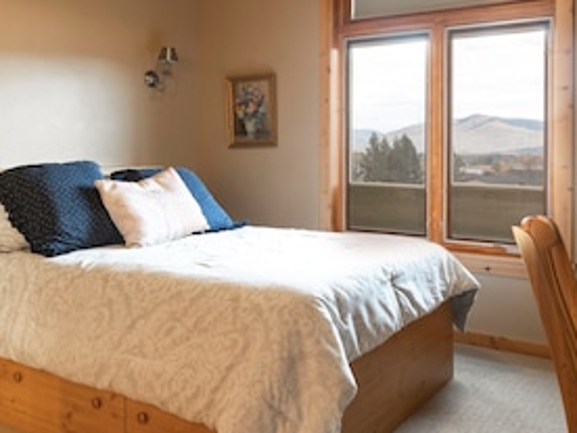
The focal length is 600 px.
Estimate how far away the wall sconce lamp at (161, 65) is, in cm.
443.8
